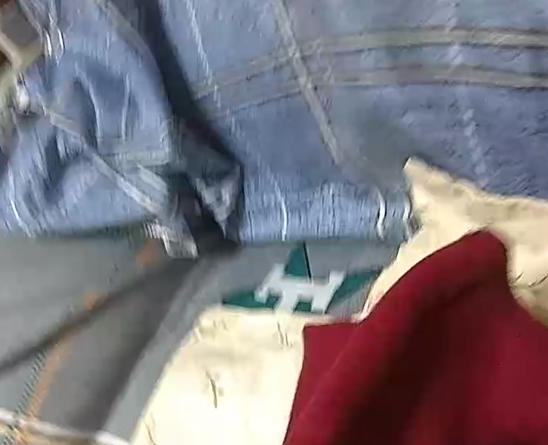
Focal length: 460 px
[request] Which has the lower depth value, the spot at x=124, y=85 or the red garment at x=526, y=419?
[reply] red garment at x=526, y=419
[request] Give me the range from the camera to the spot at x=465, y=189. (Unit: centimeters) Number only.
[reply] 17.6
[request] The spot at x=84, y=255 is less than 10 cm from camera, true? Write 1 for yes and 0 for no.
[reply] 0
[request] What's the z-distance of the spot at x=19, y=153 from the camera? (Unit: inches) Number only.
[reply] 12.1
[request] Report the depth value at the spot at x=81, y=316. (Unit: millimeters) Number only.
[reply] 285
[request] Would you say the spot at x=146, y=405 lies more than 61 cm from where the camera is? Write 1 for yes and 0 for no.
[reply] 0
